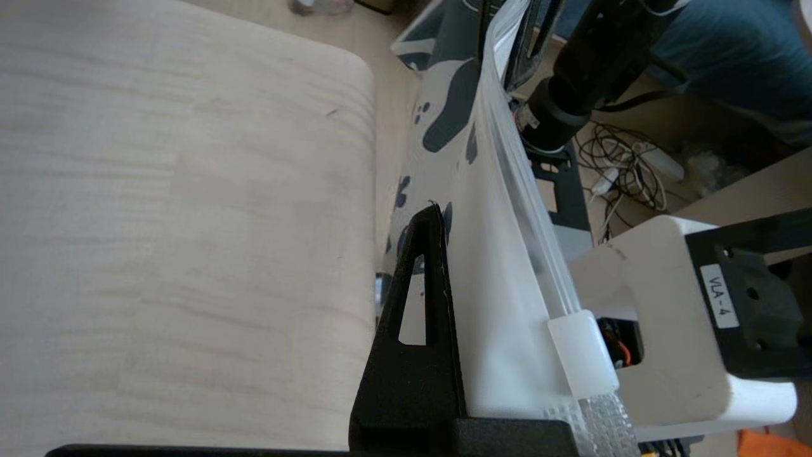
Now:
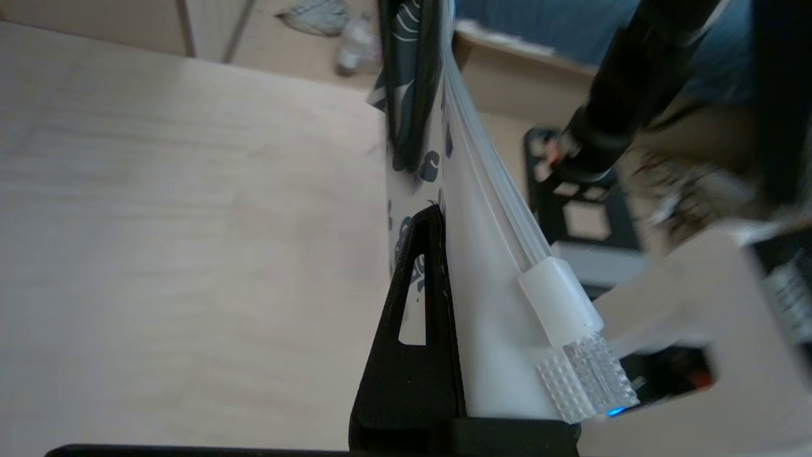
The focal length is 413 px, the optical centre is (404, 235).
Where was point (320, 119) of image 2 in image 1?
[278, 74]
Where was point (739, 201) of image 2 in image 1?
[673, 178]
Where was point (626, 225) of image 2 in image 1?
[579, 204]
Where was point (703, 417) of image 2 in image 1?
[633, 388]
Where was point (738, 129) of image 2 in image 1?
[679, 109]
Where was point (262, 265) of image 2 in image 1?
[213, 235]
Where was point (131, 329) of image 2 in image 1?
[61, 303]
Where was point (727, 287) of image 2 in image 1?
[667, 273]
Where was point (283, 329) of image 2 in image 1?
[236, 304]
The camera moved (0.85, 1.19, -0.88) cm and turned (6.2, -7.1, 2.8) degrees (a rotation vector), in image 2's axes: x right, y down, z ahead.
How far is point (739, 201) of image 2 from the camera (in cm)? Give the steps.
In image 1: (673, 178)
Lens distortion: small
With the camera's turn undone = (673, 178) rotated by (-6.2, 7.1, -2.8) degrees = (747, 204)
Shift in x = 747 − 739 = 8 px, too small to triangulate
Depth ≈ 159.2 cm
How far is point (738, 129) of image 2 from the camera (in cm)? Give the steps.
In image 1: (679, 109)
Lens distortion: small
With the camera's turn undone = (679, 109) rotated by (-6.2, 7.1, -2.8) degrees = (744, 132)
Shift in x = 744 − 738 = 6 px, too small to triangulate
Depth ≈ 155.4 cm
